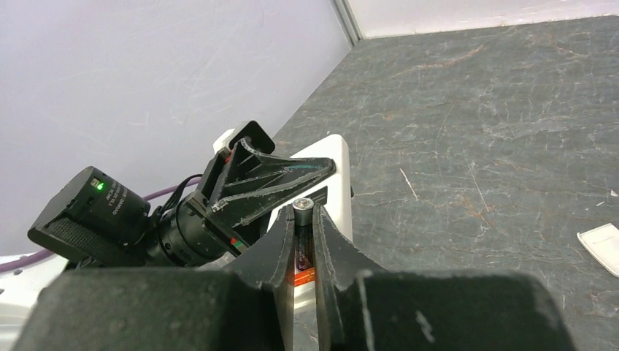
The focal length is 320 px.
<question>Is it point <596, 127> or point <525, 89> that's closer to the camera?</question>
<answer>point <596, 127></answer>
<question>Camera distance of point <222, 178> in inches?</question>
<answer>9.2</answer>
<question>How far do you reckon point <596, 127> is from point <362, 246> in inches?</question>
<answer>12.7</answer>
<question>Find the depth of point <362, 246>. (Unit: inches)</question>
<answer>17.1</answer>
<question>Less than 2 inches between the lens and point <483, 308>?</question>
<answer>yes</answer>
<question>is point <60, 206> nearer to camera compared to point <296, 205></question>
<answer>no</answer>
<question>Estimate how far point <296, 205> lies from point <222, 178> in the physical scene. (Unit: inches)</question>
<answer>4.4</answer>
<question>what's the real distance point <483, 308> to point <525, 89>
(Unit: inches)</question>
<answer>21.9</answer>
